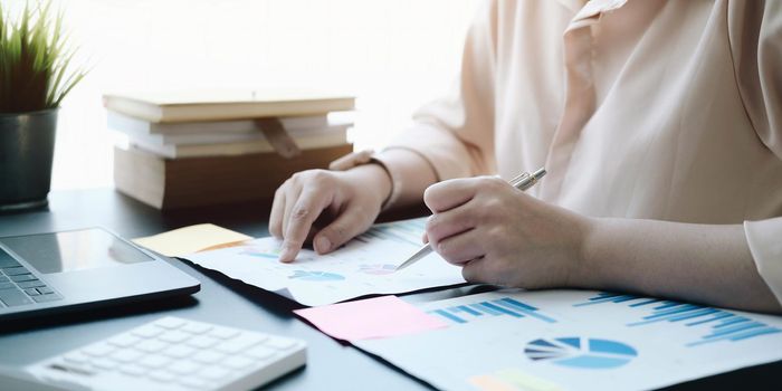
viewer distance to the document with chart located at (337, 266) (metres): 0.977
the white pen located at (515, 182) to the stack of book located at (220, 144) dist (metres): 0.376
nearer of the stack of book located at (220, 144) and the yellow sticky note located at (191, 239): yellow sticky note
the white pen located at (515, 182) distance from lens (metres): 0.995
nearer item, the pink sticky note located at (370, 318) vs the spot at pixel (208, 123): pink sticky note located at (370, 318)
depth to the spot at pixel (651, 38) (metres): 1.040
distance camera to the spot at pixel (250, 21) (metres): 1.564
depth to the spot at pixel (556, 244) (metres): 0.904
